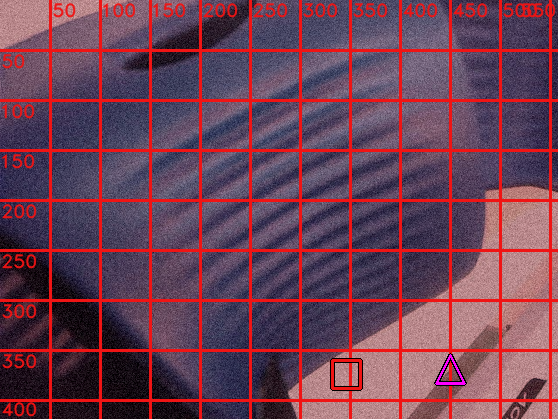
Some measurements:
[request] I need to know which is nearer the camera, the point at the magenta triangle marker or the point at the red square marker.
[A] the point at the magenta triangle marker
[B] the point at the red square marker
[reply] B
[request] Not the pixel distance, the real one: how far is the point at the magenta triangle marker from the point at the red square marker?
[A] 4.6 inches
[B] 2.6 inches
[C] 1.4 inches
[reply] A
